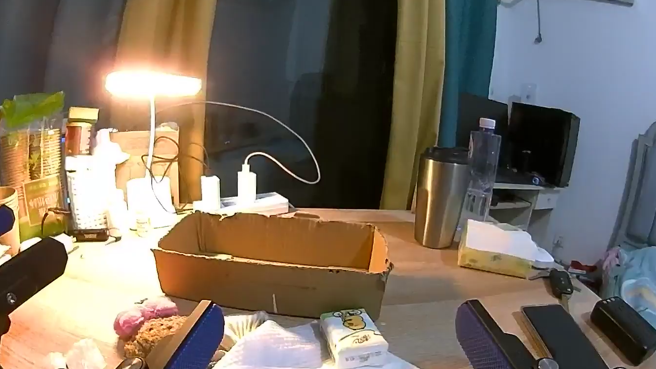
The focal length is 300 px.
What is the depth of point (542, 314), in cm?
29.6
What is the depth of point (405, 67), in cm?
94.7
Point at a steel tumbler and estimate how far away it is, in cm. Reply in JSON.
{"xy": [438, 200], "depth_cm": 47.0}
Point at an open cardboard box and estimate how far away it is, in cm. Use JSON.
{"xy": [270, 268], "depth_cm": 27.8}
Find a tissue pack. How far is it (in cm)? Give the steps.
Pixel: (354, 336)
Endpoints: (326, 344), (381, 334)
Apparent span = √((381 − 326)² + (344 − 334)²) = 56 px
Real span ≈ 4.9 cm
Depth = focal length × real span / apparent span = 300 × 4.9 / 56 = 26.2 cm
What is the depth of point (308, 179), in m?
1.067
